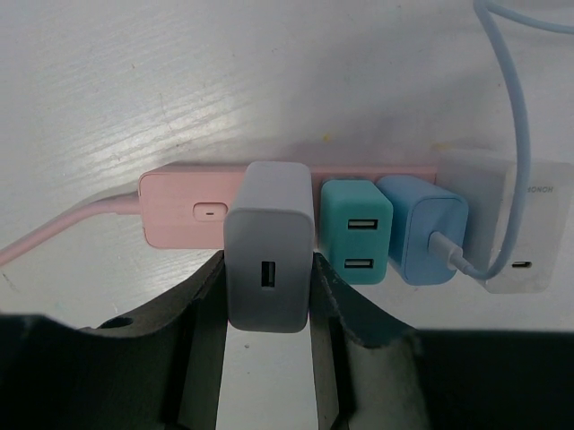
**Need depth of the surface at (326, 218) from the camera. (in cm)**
It's roughly 15.5 cm from the lens.

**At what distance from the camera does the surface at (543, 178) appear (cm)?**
Estimated at 13.2 cm.

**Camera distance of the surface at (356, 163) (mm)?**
It's roughly 209 mm from the lens.

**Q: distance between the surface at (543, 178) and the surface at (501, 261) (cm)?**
I'd say 3.5 cm.

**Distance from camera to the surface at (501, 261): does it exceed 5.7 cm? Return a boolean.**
True

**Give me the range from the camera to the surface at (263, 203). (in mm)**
It's roughly 123 mm from the lens.

